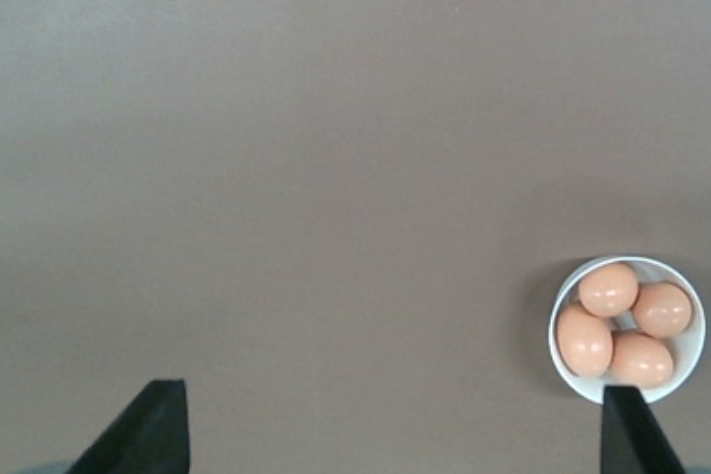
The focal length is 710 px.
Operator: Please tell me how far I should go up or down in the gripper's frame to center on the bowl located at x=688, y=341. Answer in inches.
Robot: Down: 5.2 inches
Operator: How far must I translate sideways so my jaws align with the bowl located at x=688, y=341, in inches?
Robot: Right: 7.7 inches
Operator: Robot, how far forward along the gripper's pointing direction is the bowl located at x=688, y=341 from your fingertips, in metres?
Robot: Around 0.351 metres
